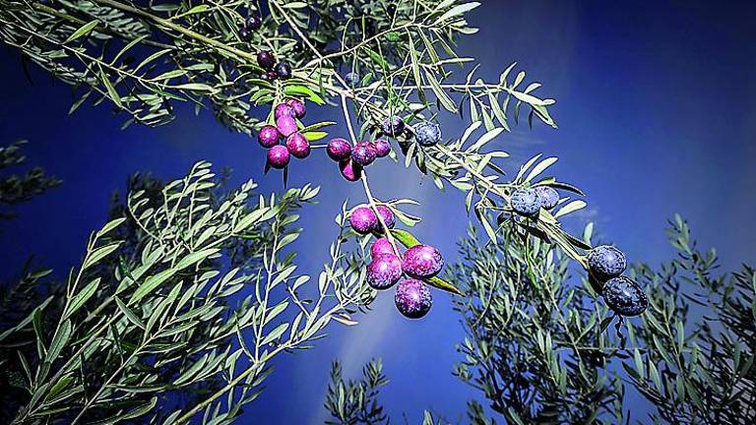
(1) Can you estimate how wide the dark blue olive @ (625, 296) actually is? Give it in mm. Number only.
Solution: 17
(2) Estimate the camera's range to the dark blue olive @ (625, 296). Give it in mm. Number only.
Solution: 224
